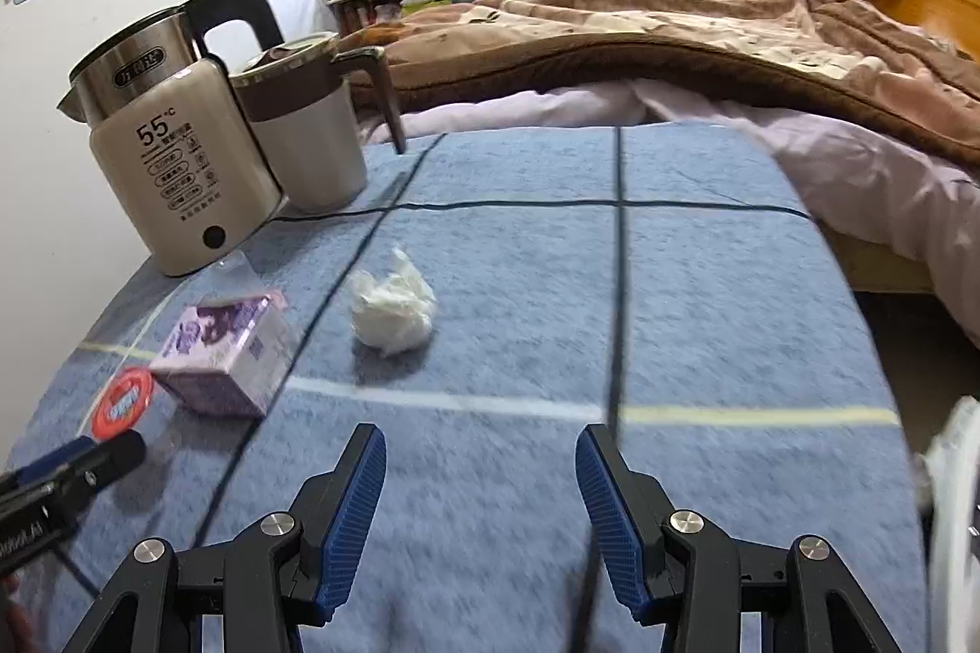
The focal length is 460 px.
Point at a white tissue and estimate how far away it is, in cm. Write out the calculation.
Location: (392, 315)
Edge pixels: (353, 327), (427, 285)
Apparent size = sqrt((427 - 353)^2 + (327 - 285)^2) = 85 px
Actual size: about 4.0 cm
Depth = focal length * actual size / apparent size = 460 * 4.0 / 85 = 21.6 cm
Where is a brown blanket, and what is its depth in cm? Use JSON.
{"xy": [802, 51], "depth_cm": 69.0}
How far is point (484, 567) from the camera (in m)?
0.139
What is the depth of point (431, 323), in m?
0.227
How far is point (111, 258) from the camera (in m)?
1.029
